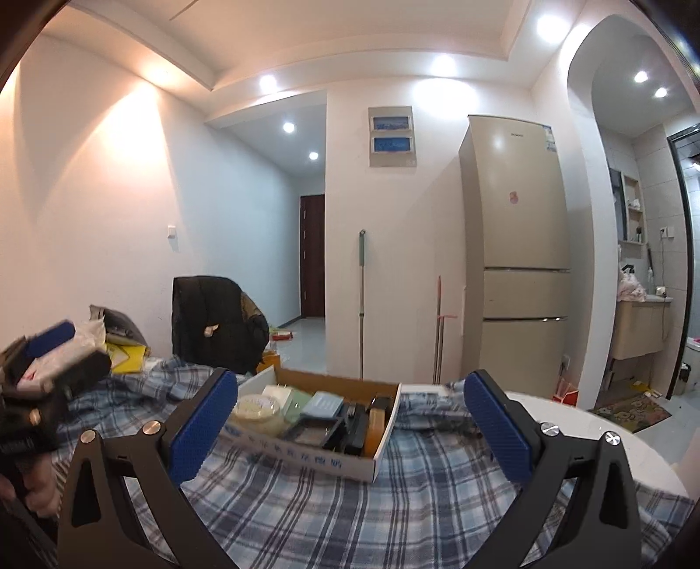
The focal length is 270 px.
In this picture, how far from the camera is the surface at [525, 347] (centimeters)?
roughly 115.0 cm
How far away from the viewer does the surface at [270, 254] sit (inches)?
roughly 143.2 in
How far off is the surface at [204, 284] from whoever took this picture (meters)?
roughly 1.485 m
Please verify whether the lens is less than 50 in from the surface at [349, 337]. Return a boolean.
false
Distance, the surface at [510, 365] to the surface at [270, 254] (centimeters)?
roughly 326.6 cm
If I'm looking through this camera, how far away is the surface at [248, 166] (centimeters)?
roughly 290.8 cm
